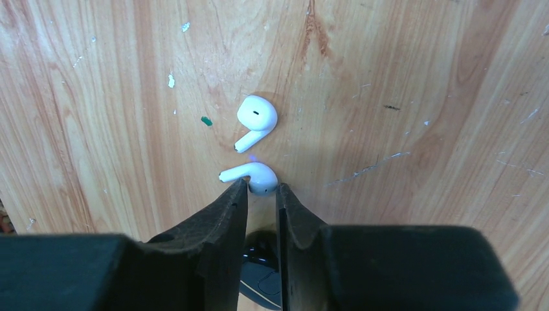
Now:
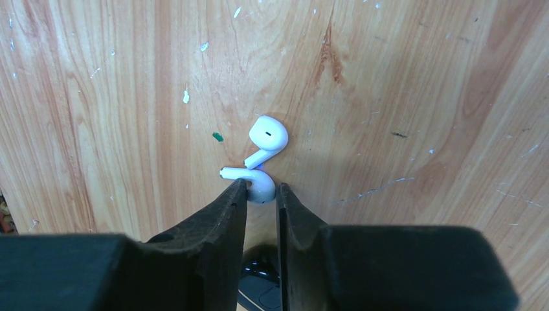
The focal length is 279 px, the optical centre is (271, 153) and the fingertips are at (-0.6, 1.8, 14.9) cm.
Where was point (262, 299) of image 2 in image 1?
[261, 285]
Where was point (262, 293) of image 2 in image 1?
[261, 279]
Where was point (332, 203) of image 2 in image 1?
[327, 184]
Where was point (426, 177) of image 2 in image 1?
[423, 151]
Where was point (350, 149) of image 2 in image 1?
[342, 126]
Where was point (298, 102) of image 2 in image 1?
[285, 79]
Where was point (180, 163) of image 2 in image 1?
[170, 151]
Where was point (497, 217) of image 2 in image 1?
[498, 188]
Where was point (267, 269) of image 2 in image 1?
[266, 255]
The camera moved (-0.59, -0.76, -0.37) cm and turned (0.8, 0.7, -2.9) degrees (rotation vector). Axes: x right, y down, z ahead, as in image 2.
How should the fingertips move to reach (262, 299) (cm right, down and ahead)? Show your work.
Same point in image 1: (261, 285)
Lens distortion: small
Without the rotation = (261, 285) rotated by (-0.8, -0.7, 2.9) degrees = (251, 289)
Parallax in x = 251 - 262 = -11 px
Pixels from centre = 251 - 271 = -20 px
Depth = (focal length * move right - pixels from centre * move ahead) / parallax = (279 * (-0.59) - (-20) * (-0.37)) / (-11) = (-164.61 - 7.4) / (-11) = -172.01 / (-11) = 15.6 cm
Right of the camera = (x - centre x) * depth / focal length = (262 - 271) * 15.6 / 279 = -0.5 cm
Down from the camera = (y - centre y) * depth / focal length = (299 - 153) * 15.6 / 279 = 8.2 cm
Offset = (right, down, depth) - fingertips = (-0.5, 8.2, 15.6) - (-0.6, 1.8, 14.9) = (0.1, 6.4, 0.7) cm
Would the fingertips close on that exact spot? no
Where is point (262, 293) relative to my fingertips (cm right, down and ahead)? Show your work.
Same point in image 1: (261, 279)
Lens distortion: small
Without the rotation = (261, 279) rotated by (-0.8, -0.7, 2.9) degrees = (251, 283)
Parallax in x = 251 - 262 = -11 px
Pixels from centre = 251 - 271 = -20 px
Depth = (focal length * move right - pixels from centre * move ahead) / parallax = (279 * (-0.59) - (-20) * (-0.37)) / (-11) = (-164.61 - 7.4) / (-11) = -172.01 / (-11) = 15.6 cm
Right of the camera = (x - centre x) * depth / focal length = (262 - 271) * 15.6 / 279 = -0.5 cm
Down from the camera = (y - centre y) * depth / focal length = (293 - 153) * 15.6 / 279 = 7.8 cm
Offset = (right, down, depth) - fingertips = (-0.5, 7.8, 15.6) - (-0.6, 1.8, 14.9) = (0.1, 6.0, 0.7) cm
Would the fingertips close on that exact spot? no
